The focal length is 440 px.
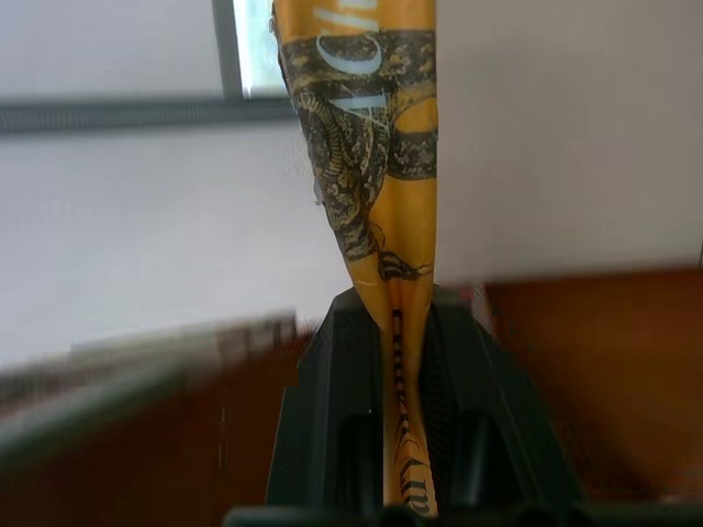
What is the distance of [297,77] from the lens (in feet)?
0.21

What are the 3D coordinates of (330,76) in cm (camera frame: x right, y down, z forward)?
(-0.3, -2.9, 6.5)

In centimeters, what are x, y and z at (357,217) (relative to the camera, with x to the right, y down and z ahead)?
(0.1, -0.7, 6.8)

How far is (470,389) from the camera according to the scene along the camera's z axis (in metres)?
0.06

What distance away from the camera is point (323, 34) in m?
0.06

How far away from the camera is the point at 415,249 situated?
70mm

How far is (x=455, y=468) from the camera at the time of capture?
6.6 cm

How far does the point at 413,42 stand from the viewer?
0.06 metres

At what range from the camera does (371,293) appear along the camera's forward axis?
7.3 centimetres

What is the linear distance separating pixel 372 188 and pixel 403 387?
37mm

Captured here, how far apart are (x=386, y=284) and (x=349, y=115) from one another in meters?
0.03

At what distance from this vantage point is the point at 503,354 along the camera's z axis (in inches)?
2.72

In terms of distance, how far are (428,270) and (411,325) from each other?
0.01 metres

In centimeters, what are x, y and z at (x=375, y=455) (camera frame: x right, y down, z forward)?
(0.3, 2.9, 6.5)

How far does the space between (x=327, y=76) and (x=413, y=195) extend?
0.073ft

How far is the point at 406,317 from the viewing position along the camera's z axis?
7.5 cm
